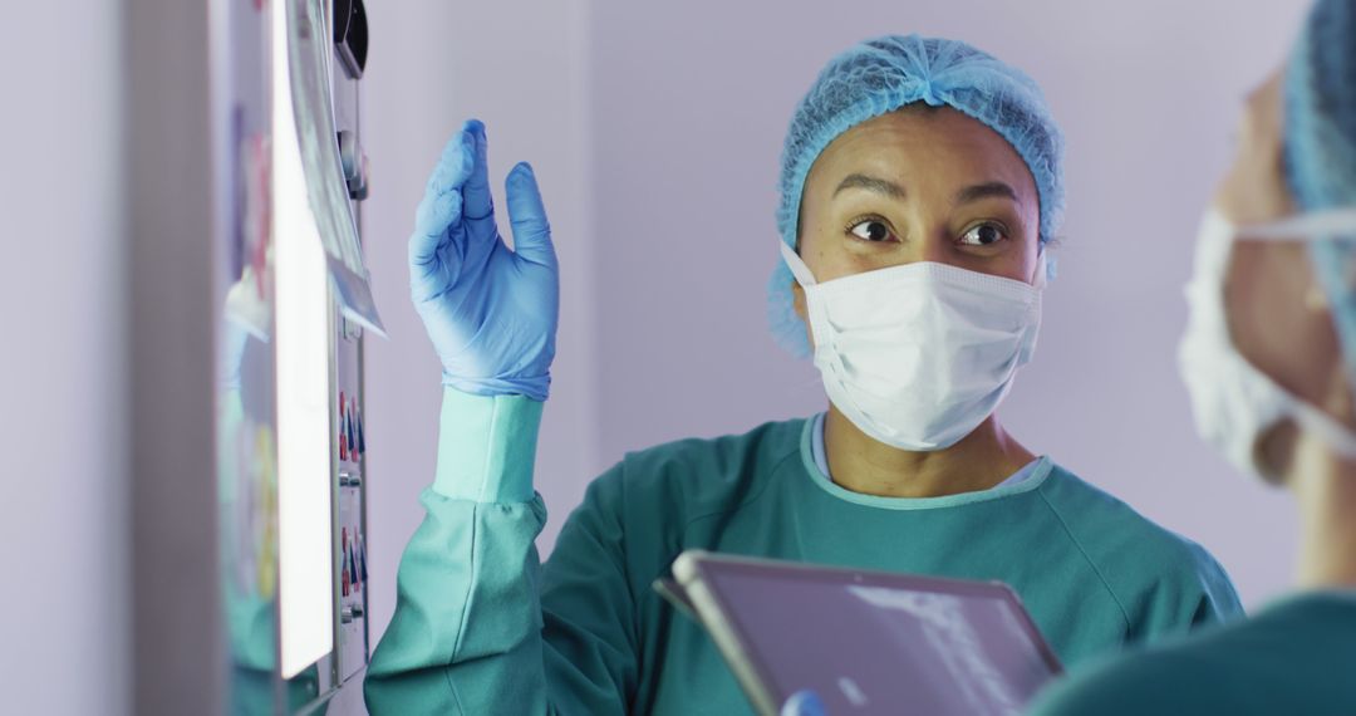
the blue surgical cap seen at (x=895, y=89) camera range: 1.35 m
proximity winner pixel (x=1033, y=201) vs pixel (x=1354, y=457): pixel (x=1354, y=457)
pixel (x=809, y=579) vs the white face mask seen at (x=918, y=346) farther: the white face mask seen at (x=918, y=346)
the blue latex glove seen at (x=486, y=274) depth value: 1.24 m
